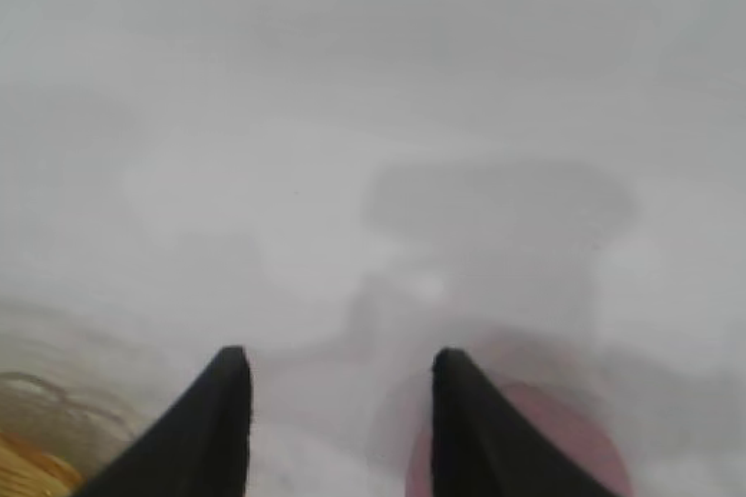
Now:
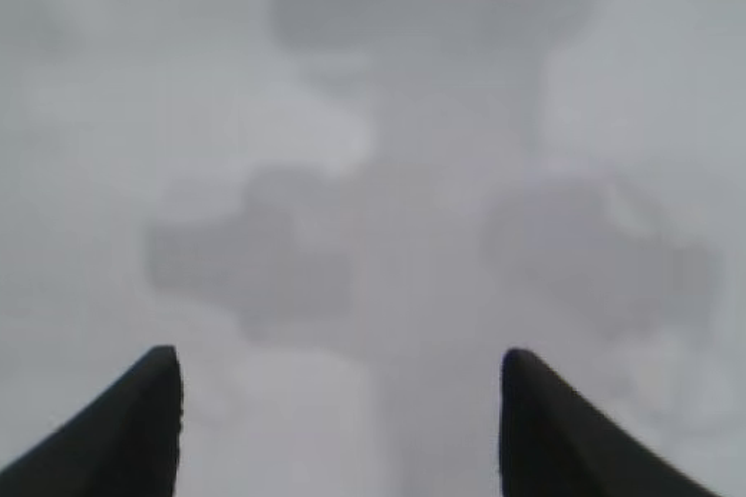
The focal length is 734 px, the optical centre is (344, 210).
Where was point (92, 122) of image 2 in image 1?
[583, 337]
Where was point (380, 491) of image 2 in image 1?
out of view
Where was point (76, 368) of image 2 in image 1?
out of view
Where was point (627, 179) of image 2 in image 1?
out of view
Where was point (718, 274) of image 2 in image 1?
out of view
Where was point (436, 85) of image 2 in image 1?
out of view
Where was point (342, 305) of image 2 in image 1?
out of view
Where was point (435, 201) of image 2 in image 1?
out of view
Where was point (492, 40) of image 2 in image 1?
out of view
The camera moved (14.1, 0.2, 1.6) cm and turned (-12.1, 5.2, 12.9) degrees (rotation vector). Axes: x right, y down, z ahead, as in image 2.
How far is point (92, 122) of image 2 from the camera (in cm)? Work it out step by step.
Same point in image 1: (583, 337)
Lens distortion: small
Corrected for the turn = (583, 337) rotated by (12.1, -5.2, -12.9) degrees = (515, 133)
Shift in x = 515 - 92 = 423 px
Pixels from centre = 515 - 344 = 171 px
Depth = (focal length · move right - pixels from centre · move ahead) / shift = (734 · 14.1 - 171 · 1.6) / 423 = (10349.4 - 273.6) / 423 = 10075.8 / 423 = 23.8 cm
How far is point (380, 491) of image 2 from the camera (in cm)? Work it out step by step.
Same point in image 1: out of view, so can't triangulate
Estimated depth ≈ 24.4 cm
